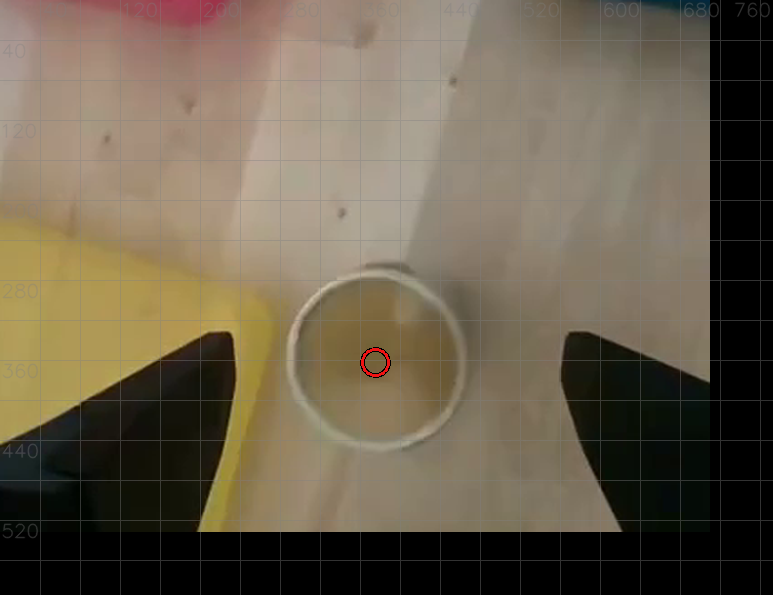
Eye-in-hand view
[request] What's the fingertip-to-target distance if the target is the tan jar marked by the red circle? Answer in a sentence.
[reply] I'd put it at 0.078 meters.
